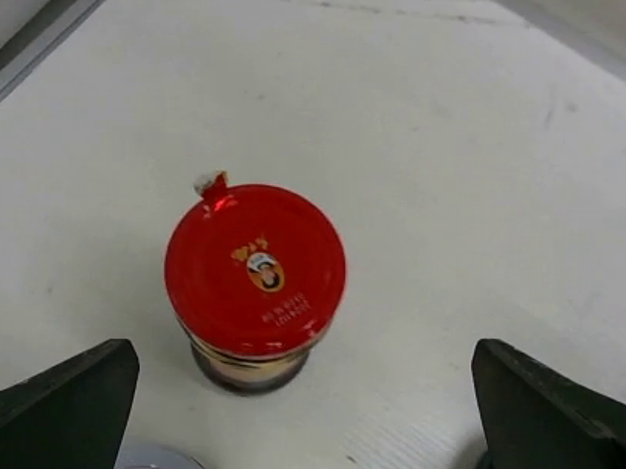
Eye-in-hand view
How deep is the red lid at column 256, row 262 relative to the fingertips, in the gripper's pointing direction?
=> approx. 61 mm
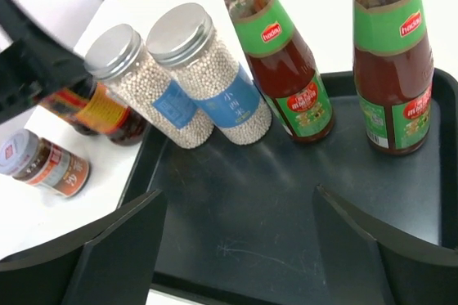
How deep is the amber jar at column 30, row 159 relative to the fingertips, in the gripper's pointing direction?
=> approx. 163 mm
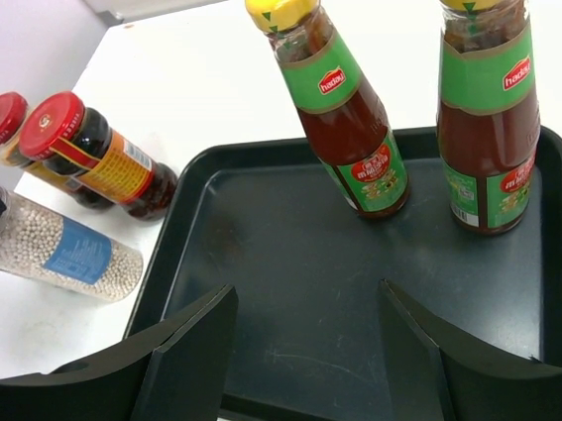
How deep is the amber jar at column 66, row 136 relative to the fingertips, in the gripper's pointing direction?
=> approx. 184 mm
